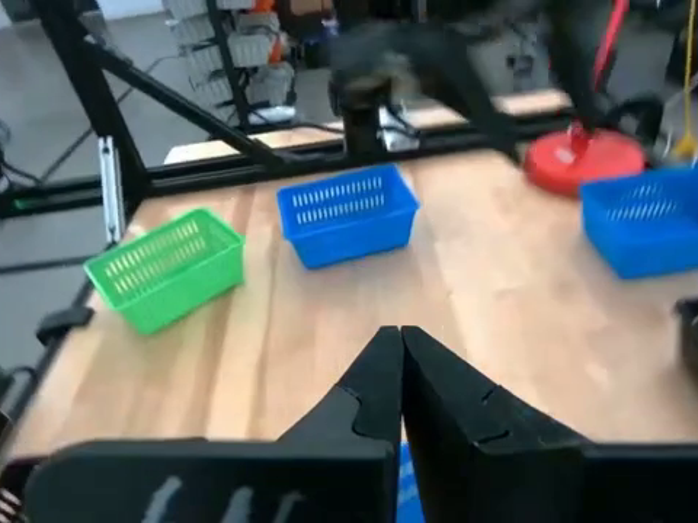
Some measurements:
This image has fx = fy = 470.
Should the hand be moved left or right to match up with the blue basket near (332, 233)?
left
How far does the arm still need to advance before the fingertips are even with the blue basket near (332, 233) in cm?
39.2
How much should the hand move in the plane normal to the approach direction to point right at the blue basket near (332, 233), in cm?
3.5 left, 9.2 down
